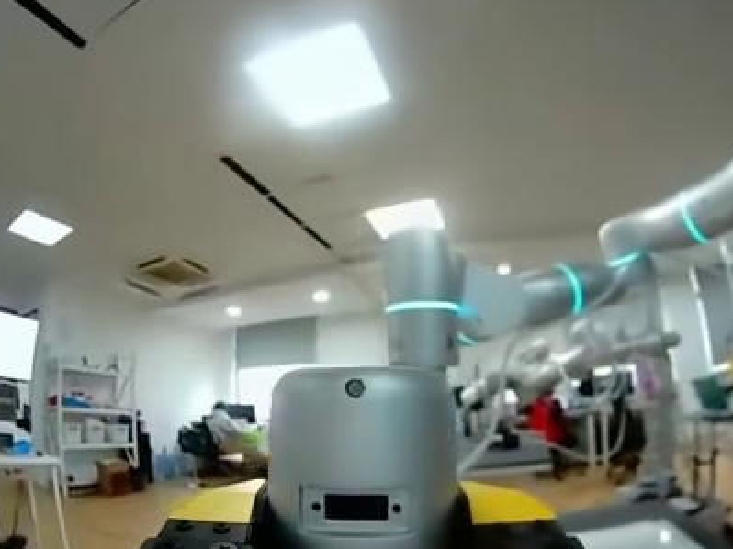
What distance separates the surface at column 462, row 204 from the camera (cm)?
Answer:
Close to 330.9 cm.
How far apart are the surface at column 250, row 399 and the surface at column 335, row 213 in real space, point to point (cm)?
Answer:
It comes to 335.0 cm.
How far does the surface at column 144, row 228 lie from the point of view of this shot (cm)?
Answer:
The camera is 316.0 cm from the surface at column 144, row 228.
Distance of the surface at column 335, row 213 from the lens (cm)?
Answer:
338.0 cm.
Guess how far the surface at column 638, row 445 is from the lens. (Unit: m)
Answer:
Maybe 3.113 m.
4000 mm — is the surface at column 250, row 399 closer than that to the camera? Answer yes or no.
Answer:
no
